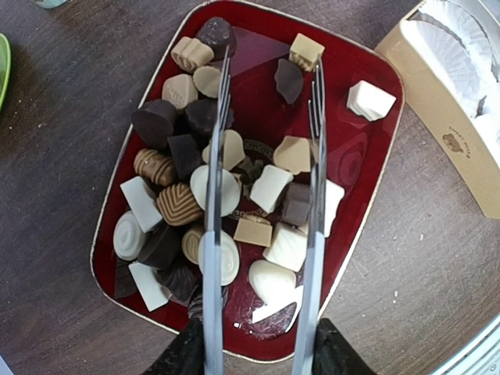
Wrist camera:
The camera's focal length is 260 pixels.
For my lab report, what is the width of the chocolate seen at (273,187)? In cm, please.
I'd estimate 1.7 cm.
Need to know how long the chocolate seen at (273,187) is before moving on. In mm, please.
It's about 25 mm long.
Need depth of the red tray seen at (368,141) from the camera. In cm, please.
The camera is 17.7 cm from the red tray seen at (368,141).
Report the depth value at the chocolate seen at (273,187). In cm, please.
It's 15.5 cm away.
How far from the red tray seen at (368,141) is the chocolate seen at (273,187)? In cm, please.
My estimate is 8.2 cm.
